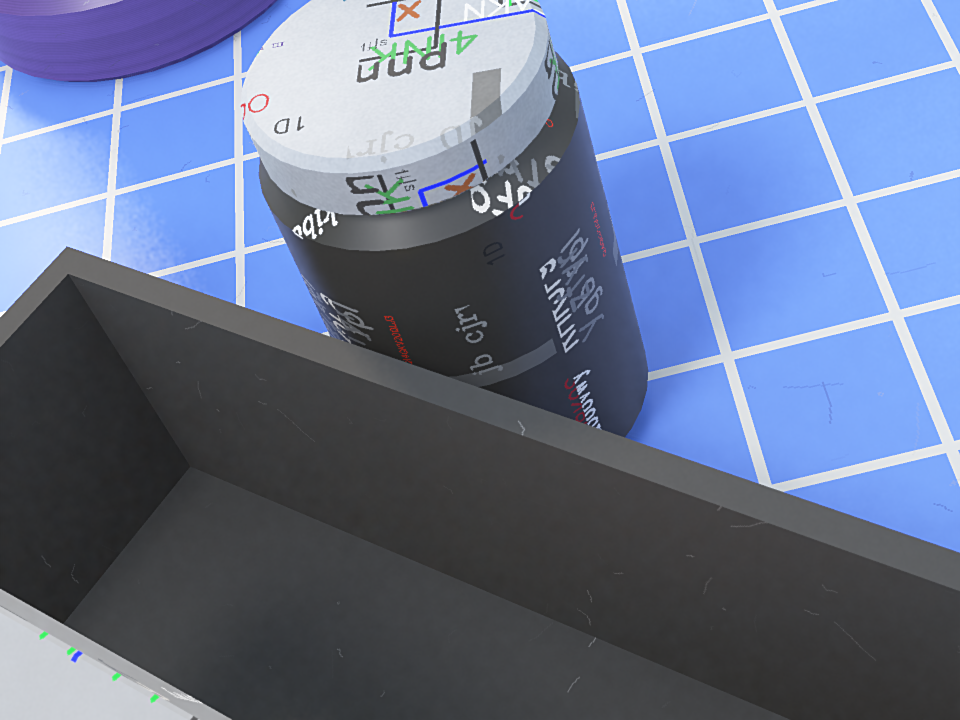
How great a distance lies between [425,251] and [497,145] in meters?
0.025

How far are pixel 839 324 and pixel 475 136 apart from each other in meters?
0.131

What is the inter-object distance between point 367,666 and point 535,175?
0.118 metres

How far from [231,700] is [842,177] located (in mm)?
205

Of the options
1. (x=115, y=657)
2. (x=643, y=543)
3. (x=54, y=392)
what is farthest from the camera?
(x=54, y=392)

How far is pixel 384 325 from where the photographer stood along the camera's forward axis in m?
0.322

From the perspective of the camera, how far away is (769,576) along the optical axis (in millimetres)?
275

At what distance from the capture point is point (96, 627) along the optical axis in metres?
0.373

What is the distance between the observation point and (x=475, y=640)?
346mm

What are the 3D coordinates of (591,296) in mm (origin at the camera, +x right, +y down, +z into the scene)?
(24, -13, 334)

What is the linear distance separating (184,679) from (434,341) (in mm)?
102

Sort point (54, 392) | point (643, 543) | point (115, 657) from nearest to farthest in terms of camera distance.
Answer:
point (115, 657) < point (643, 543) < point (54, 392)

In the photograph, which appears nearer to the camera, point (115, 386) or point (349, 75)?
point (349, 75)

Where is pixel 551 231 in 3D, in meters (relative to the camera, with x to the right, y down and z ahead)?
(0.014, -0.026, 0.314)

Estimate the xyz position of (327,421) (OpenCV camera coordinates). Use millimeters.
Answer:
(-32, 13, 330)

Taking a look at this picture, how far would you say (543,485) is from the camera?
297 mm

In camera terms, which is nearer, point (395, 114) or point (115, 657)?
point (115, 657)

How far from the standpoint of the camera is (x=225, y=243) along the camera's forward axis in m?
0.457

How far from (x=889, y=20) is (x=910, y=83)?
0.094 feet

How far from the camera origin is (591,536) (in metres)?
0.302

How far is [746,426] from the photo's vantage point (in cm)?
36.9

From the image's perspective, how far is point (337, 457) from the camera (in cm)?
34.2

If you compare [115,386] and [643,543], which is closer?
[643,543]
